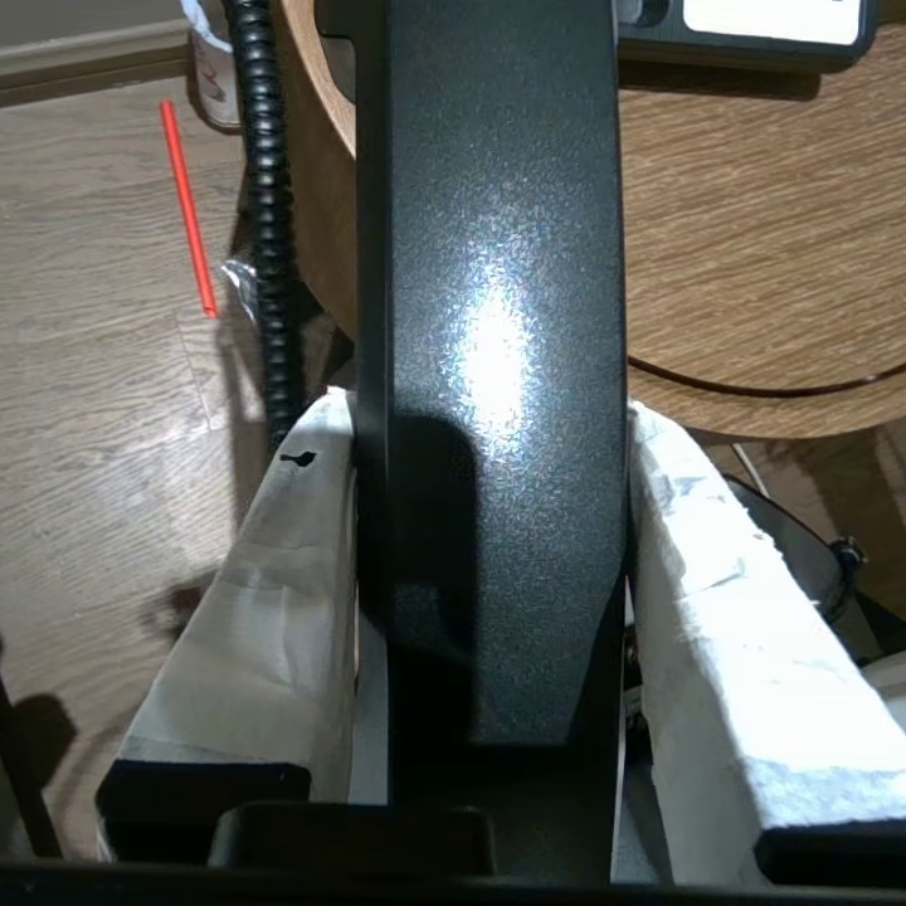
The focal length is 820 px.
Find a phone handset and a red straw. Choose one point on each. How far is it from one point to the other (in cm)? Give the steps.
Phone handset: at (492, 313), depth ≈ 9.3 cm
Red straw: at (190, 209), depth ≈ 85.6 cm
Offset in the image plane ≈ 34.5 cm
Depth offset = 85.6 − 9.3 = 76.3 cm
Straight-line distance = √(offset in the image plane² + depth offset²) = √(34.5² + 76.3²) = 83.7 cm
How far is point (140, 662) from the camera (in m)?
0.813
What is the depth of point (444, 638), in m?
0.091
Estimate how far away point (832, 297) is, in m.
0.331
